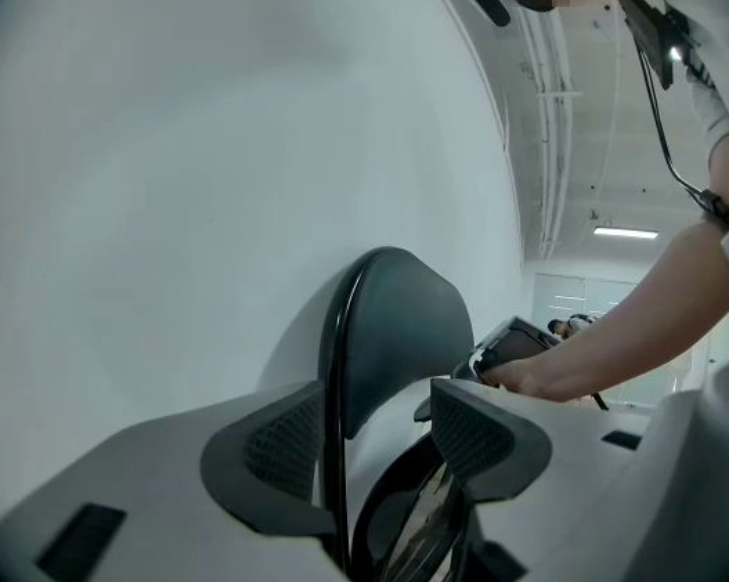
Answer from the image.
Please tell me the depth of the spot at pixel (223, 321) as seen from the camera.
[A] 15.1 centimeters [B] 2.0 centimeters [C] 7.7 centimeters [D] 3.9 centimeters
-> A
Please tell me the depth of the spot at pixel (399, 191) as seen from the camera.
[A] 6.7 centimeters [B] 29.5 centimeters [C] 14.1 centimeters
-> B
Please tell me the depth of the spot at pixel (295, 249) as seen from the camera.
[A] 11.4 centimeters [B] 19.0 centimeters
-> B
Please tell me the depth of the spot at pixel (500, 155) as seen from the camera.
[A] 191.7 centimeters [B] 99.0 centimeters
-> B
Please tell me the depth of the spot at pixel (392, 214) as seen from the camera.
[A] 14.4 centimeters [B] 20.5 centimeters [C] 29.1 centimeters
-> C
Please tell me the depth of the spot at pixel (246, 212) as seen from the camera.
[A] 15.2 centimeters [B] 53.0 centimeters [C] 28.4 centimeters [D] 8.1 centimeters
-> A
Where along the depth axis is the spot at pixel (215, 234), counting from the camera?
[A] 13.8 centimeters [B] 26.4 centimeters [C] 50.8 centimeters
-> A
